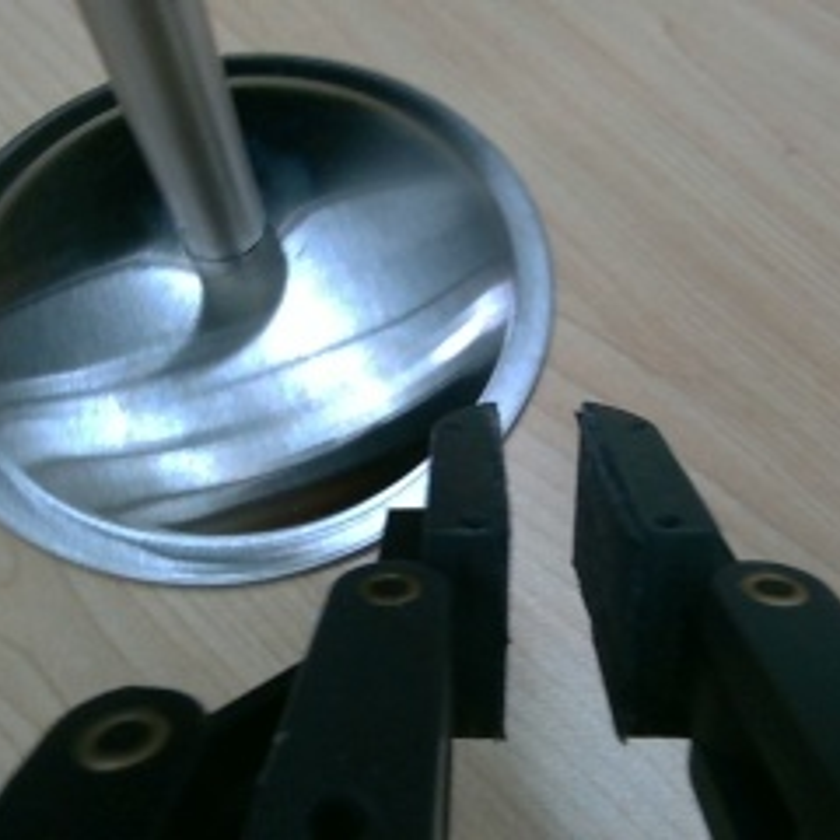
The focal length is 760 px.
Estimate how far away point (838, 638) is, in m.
0.063
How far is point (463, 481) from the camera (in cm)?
8.4
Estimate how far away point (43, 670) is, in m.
0.143
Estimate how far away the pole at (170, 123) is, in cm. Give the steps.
Physical size ≈ 1.7 cm
Edge pixels: (138, 137), (229, 101)
Size in pixels = √((229 - 138)² + (137 - 101)²) = 98 px
Distance from the camera = focal length × physical size / size in pixels = 760 × 1.7 / 98 = 13.2 cm
